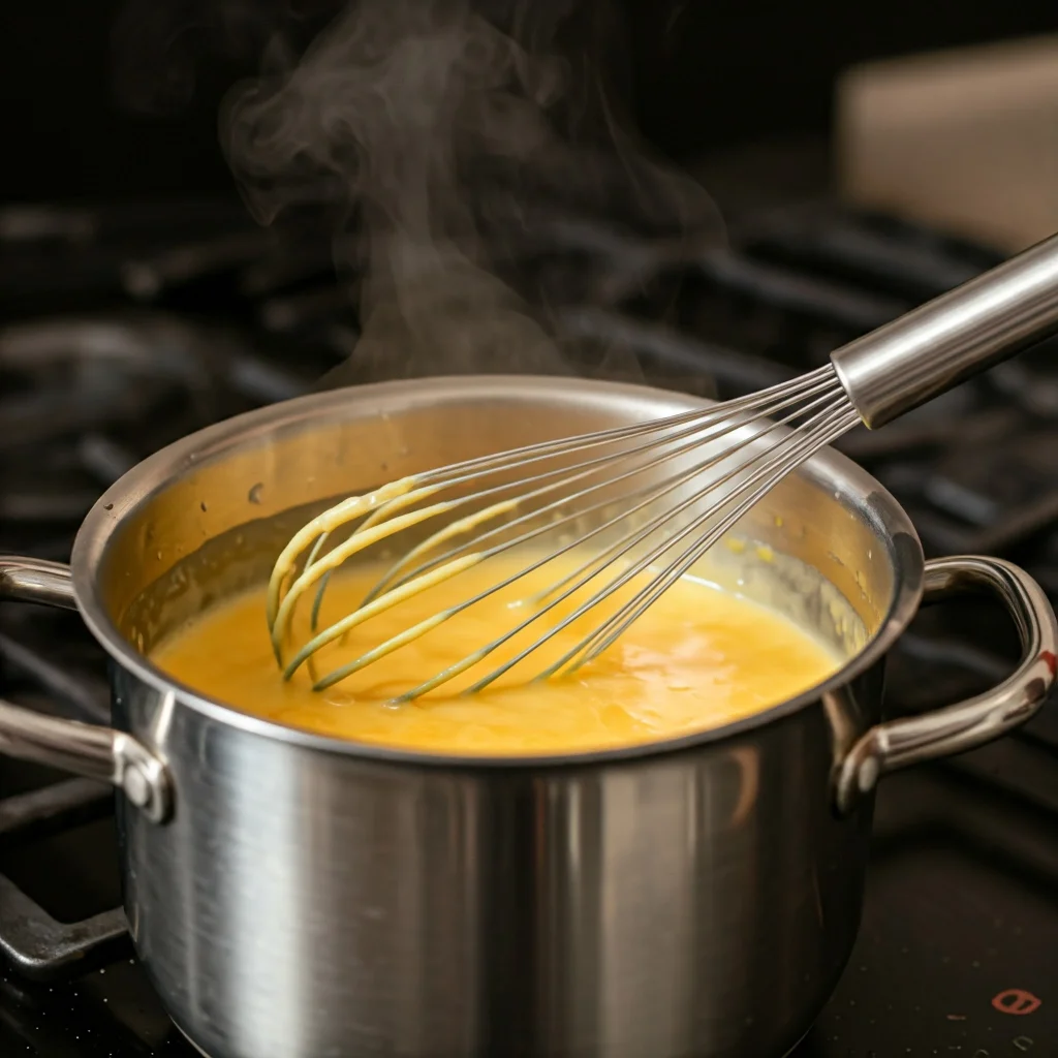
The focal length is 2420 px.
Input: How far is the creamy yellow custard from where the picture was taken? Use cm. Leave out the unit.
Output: 56.3
